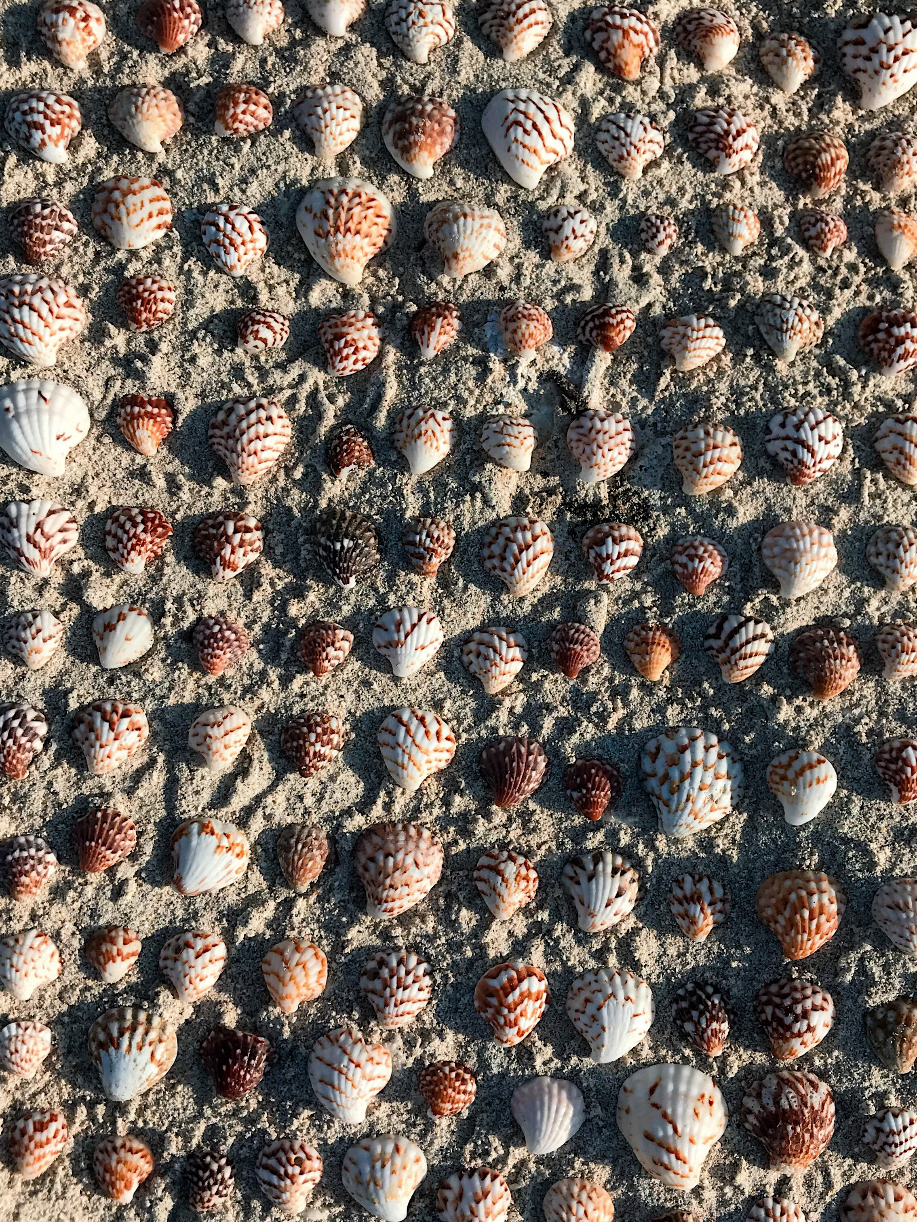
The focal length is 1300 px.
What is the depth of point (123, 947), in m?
0.325
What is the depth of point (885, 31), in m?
0.339
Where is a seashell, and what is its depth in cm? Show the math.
Pixel: (672, 1121)
Endpoints: (661, 1064), (684, 1190)
Span in pixels = sqrt((684 - 661)^2 + (1190 - 1064)^2) = 128 px
Real span: about 3.2 cm
Distance from the camera = focal length * real span / span in pixels = 1300 * 3.2 / 128 = 32.5 cm
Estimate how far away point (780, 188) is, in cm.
34.1
